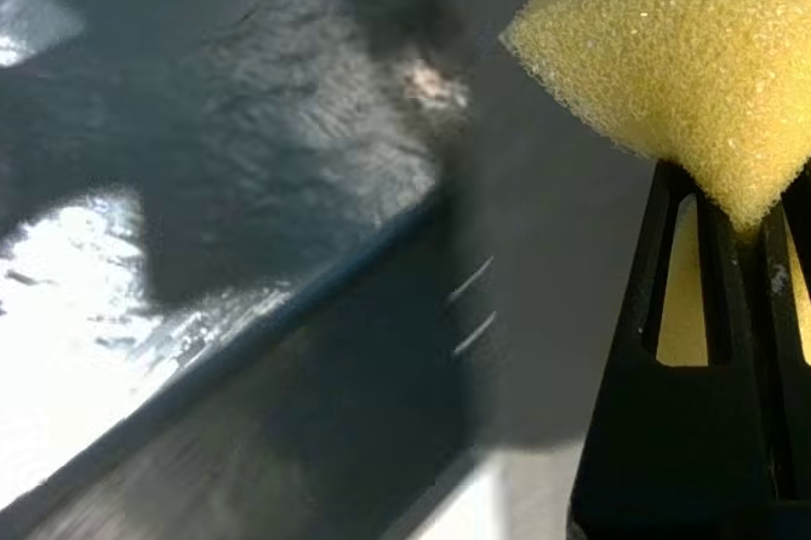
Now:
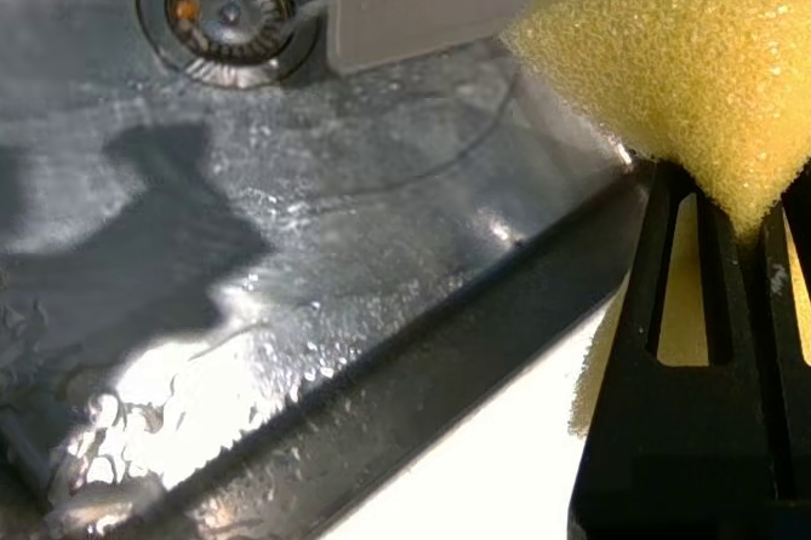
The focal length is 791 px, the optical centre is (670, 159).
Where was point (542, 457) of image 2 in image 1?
out of view
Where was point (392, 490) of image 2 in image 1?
out of view
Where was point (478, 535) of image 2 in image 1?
out of view
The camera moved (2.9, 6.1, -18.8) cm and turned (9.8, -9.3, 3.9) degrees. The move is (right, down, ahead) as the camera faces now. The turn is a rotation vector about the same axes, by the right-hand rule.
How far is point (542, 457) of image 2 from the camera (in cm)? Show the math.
In image 1: out of view, so can't triangulate
Depth by eye ≈ 33.9 cm
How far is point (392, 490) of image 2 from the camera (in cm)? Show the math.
In image 1: out of view, so can't triangulate
Depth by eye ≈ 30.5 cm
